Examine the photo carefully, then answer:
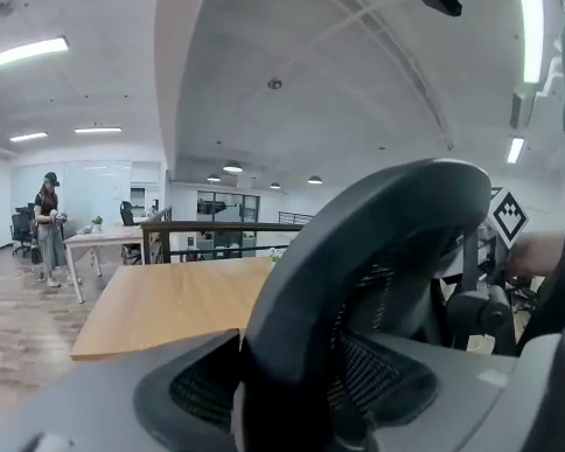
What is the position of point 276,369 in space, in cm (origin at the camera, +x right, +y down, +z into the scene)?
(-0.4, 7.6, 7.6)

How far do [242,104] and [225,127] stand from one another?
1.051 meters

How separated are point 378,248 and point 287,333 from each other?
2.41 inches

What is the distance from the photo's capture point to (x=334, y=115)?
3283 millimetres

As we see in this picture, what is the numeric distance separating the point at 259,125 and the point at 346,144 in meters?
2.290

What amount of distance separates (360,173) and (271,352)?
691.5 cm

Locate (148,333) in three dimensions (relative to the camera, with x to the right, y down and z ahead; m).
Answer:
(-0.470, 0.358, 0.458)

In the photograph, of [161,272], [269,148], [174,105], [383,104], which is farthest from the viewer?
[269,148]

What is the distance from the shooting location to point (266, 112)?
340.5cm

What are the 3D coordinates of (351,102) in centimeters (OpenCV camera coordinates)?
(123.0, -228.3, 278.3)

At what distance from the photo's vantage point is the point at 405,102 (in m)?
2.391

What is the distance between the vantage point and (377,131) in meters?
3.555

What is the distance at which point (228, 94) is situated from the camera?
2.789 meters

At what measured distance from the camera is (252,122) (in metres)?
3.776

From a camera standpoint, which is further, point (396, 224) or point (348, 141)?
point (348, 141)

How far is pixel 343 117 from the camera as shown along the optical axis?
331.0 centimetres

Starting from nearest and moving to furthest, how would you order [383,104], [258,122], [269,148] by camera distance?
[383,104], [258,122], [269,148]

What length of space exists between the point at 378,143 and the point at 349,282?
5164 mm

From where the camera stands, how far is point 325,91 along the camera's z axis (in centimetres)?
263.8

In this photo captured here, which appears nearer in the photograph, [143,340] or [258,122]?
[143,340]

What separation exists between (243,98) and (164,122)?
5.800ft

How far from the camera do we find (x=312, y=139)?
4.454 m

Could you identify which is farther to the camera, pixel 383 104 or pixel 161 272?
pixel 383 104
